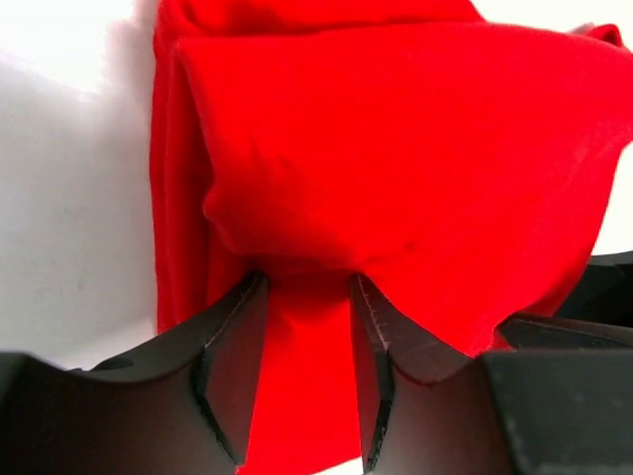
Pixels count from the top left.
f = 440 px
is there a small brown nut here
Nope.
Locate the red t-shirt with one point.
(420, 151)
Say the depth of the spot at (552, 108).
15.3 cm.
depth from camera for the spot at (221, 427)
8.9 cm.
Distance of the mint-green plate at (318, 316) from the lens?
I don't see the mint-green plate anywhere in the frame.
